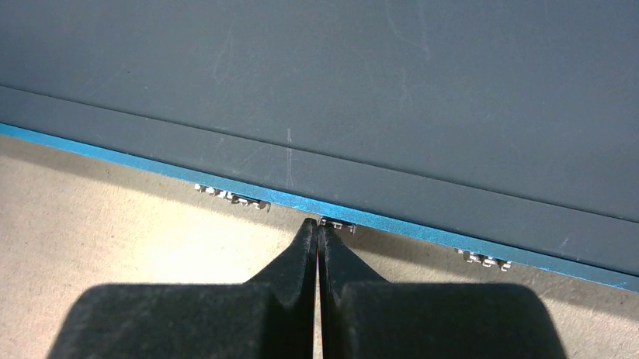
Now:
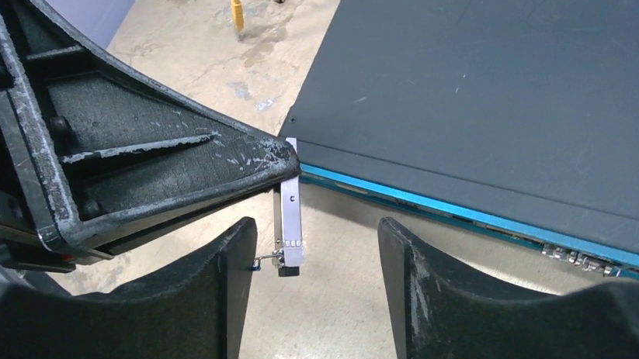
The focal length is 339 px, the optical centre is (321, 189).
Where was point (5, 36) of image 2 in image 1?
out of view
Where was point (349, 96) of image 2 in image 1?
out of view
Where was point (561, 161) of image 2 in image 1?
[197, 68]
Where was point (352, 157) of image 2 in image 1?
out of view
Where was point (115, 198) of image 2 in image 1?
out of view
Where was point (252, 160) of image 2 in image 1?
out of view
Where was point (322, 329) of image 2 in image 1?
[27, 301]
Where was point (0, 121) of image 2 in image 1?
out of view
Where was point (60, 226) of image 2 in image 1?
out of view
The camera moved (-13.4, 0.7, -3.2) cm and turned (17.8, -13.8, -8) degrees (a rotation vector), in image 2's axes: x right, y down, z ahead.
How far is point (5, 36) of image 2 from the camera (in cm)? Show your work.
Same point in image 1: out of view, so can't triangulate
Depth by eye: about 10.0 cm
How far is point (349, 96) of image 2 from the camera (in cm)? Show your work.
Same point in image 1: out of view, so can't triangulate
Depth by eye: about 23.6 cm
